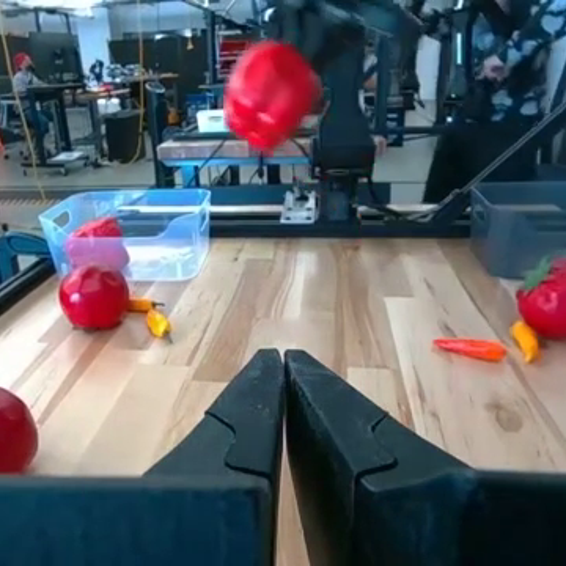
If I tell a helper to swap the small red pepper at (x=485, y=351) with the glossy round red tomato at (x=272, y=87), in which direction would they carry the small red pepper at (x=485, y=351) across the image, left or right? Return JSON.

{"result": "left"}

Looking through the wrist camera, on which side of the gripper would you find the small red pepper at (x=485, y=351): left or right? Return JSON.

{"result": "right"}

After mirroring the image left-to-right, which would appear higher, the small red pepper at (x=485, y=351) or the glossy round red tomato at (x=272, y=87)? Return JSON.

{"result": "the glossy round red tomato"}

